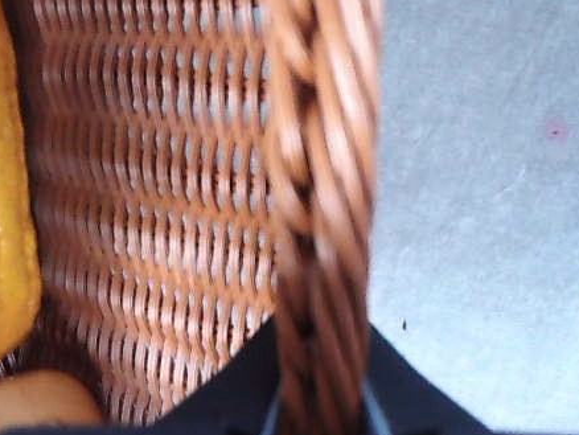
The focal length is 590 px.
Q: Would you say the surface at column 46, row 381 is behind the surface at column 213, row 257, depth-wise, from the camera's view? Yes or no?
A: yes
Q: Quick one: the surface at column 538, row 3 or the surface at column 332, row 283, which is farther out from the camera?
A: surface at column 538, row 3
Q: Give me the difference in range between the surface at column 537, row 159 and the surface at column 20, row 165, the first being farther. Answer in m. Round it. Just the number.
A: 0.10
Q: In the actual world, the surface at column 332, row 283 is how far from the surface at column 538, row 3 (m)? Round it. Just the number.
A: 0.27
Q: Camera-to-surface at column 312, row 353 range (m)? Round it. Just the number.
A: 0.09
